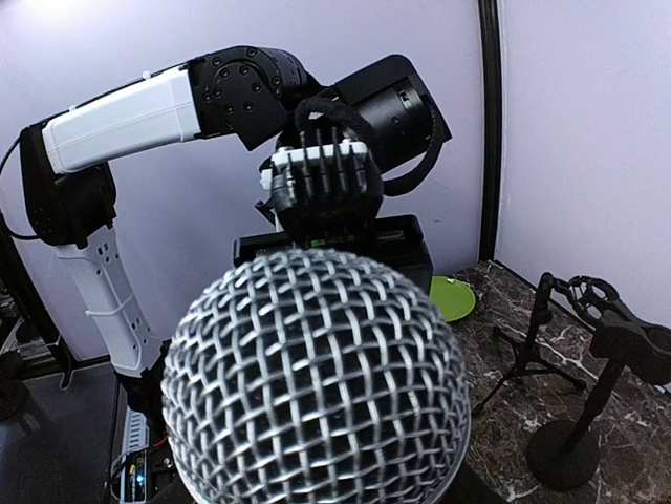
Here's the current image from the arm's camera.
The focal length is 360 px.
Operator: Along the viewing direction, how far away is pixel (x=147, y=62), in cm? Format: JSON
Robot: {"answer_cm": 47.2}
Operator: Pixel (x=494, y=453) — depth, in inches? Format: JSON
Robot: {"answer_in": 15.5}
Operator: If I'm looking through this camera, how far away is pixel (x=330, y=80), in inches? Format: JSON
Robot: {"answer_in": 22.9}
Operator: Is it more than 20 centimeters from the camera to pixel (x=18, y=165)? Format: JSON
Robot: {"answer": true}
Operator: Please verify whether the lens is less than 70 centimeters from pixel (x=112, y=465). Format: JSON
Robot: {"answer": true}
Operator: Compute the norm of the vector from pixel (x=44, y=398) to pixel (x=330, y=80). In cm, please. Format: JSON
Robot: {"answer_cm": 83.6}
